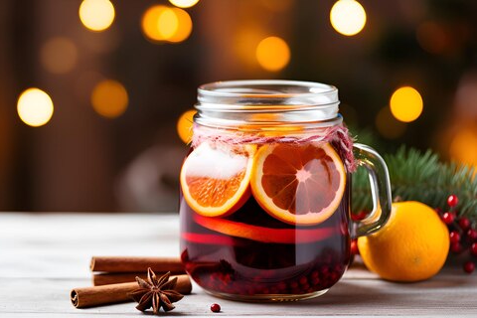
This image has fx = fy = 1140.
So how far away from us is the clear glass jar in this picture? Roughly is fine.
66 cm
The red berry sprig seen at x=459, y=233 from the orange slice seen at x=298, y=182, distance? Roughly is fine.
17 cm
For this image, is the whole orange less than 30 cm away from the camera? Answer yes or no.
no
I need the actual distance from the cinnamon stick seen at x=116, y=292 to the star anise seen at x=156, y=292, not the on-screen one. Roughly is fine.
3 cm
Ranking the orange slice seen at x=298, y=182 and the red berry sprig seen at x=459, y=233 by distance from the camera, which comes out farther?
the red berry sprig
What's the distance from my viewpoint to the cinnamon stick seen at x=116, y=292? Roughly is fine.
70 cm
